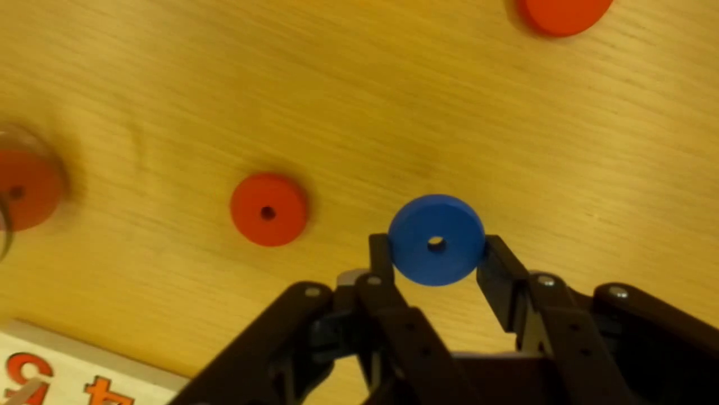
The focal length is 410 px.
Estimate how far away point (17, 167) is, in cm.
18.5
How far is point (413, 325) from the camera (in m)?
0.10
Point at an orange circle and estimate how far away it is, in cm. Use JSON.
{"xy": [268, 203], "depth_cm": 19.3}
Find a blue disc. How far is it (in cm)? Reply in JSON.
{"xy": [435, 226], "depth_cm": 15.4}
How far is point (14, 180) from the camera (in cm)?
18.2
